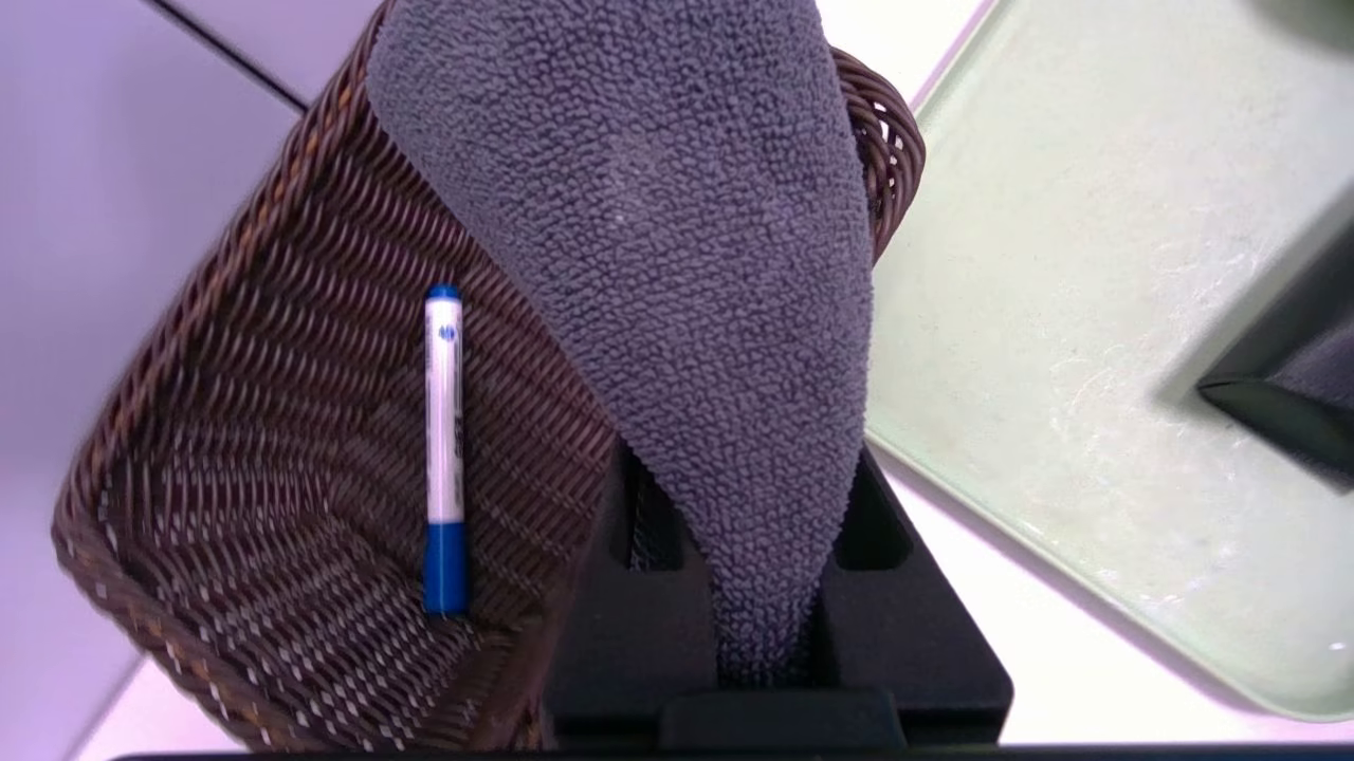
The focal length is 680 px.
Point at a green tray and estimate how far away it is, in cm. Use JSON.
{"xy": [1135, 197], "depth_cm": 29.4}
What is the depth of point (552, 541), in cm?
31.1
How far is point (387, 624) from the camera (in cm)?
29.3
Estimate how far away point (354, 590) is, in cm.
29.8
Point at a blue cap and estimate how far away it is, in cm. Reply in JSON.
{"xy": [444, 556], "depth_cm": 29.8}
